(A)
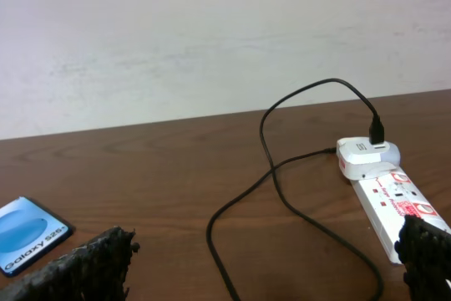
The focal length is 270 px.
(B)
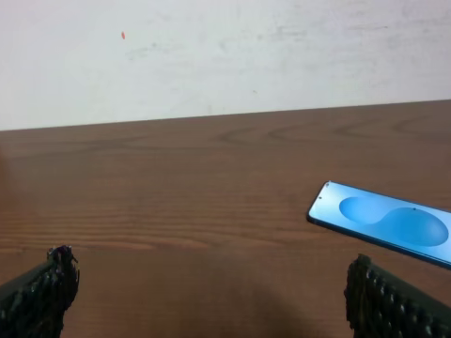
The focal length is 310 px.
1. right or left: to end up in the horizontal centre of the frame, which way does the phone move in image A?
right
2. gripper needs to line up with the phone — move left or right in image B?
right
